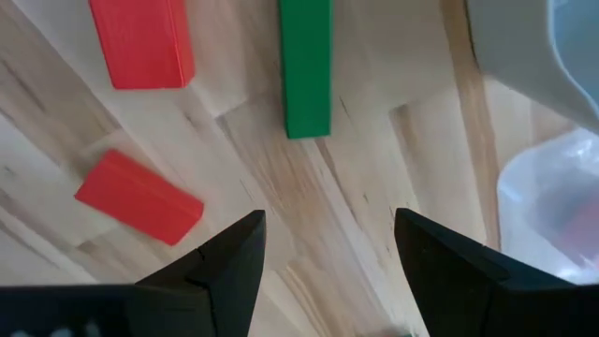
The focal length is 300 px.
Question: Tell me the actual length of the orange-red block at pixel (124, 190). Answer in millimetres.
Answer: 60 mm.

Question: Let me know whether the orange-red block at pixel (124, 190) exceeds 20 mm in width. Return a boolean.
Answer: True

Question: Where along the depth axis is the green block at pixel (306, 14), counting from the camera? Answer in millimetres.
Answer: 137 mm.

